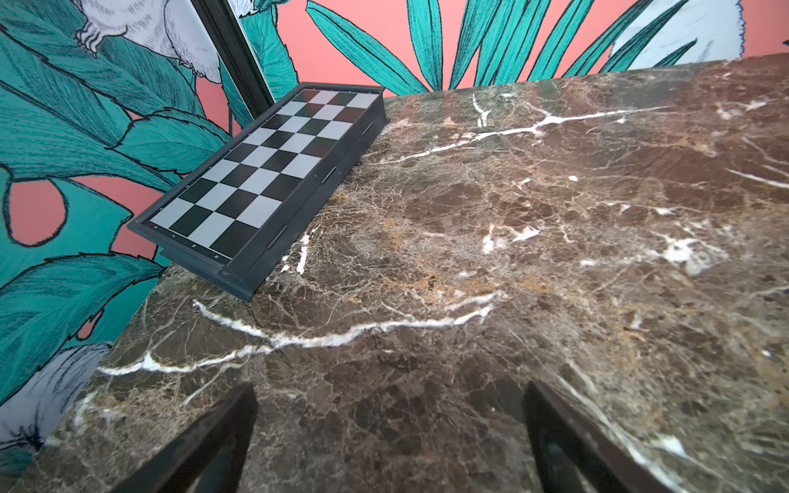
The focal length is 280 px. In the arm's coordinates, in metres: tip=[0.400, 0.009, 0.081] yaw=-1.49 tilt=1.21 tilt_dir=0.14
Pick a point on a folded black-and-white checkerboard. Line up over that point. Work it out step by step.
Folded black-and-white checkerboard: at (264, 171)
Where the gripper would land: (410, 435)
Offset right in the picture ≈ -0.114 m
Offset up in the picture ≈ 0.182 m
Picture right, in the arm's axes = (cos(yaw), sin(yaw)) = (cos(-1.49), sin(-1.49)) = (0.081, -0.997)
Picture up, in the arm's axes = (-sin(yaw), cos(yaw)) = (0.997, 0.081)
Move = offset right * picture right + offset up * picture up = -0.114 * (0.081, -0.997) + 0.182 * (0.997, 0.081) = (0.172, 0.128) m
Goal = tip + move = (0.400, 0.009) + (0.172, 0.128) = (0.572, 0.137) m
Length of the move = sqrt(0.172^2 + 0.128^2) = 0.214 m
Already lined up (within 0.02 m)? 0.214 >= 0.02, so no
